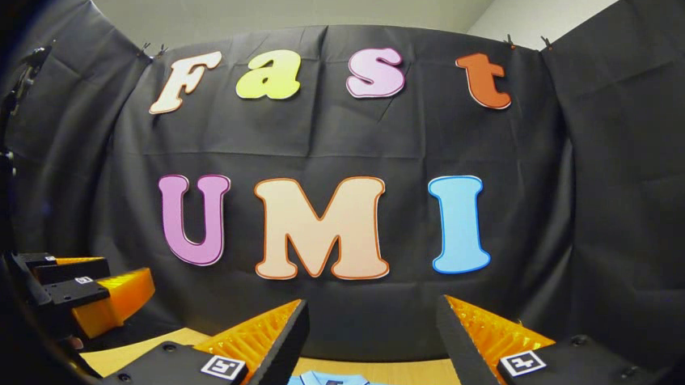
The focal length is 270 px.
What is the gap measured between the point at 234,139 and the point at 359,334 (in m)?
0.728

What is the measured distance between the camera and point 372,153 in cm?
73.2

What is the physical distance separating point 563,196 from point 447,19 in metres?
2.507

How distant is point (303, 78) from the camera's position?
787 millimetres

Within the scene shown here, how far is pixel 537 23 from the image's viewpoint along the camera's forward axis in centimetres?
97.2

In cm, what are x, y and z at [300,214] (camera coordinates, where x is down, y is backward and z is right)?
(6.7, -68.2, -11.3)

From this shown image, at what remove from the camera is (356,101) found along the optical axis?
78.1 cm

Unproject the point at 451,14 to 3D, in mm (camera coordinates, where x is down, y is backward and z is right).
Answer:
(-2106, -1894, 1059)

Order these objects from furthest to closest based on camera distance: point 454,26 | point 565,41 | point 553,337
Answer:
point 454,26, point 565,41, point 553,337

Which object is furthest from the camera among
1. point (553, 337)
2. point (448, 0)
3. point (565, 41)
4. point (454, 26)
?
point (454, 26)

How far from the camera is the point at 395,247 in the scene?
2.155 ft

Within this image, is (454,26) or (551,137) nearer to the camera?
(551,137)

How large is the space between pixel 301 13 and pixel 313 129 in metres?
2.218

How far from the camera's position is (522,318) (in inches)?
23.23

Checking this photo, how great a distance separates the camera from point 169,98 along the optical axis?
27.66 inches

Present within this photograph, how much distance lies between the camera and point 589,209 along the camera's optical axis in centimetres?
57.6

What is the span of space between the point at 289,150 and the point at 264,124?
0.439 ft

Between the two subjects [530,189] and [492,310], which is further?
[530,189]

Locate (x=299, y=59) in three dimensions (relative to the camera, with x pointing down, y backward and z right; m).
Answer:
(-0.538, -0.810, -0.170)

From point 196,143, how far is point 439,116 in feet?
2.557

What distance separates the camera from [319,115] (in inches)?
30.46

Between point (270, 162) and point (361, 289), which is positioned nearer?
point (361, 289)

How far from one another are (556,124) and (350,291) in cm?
103.9
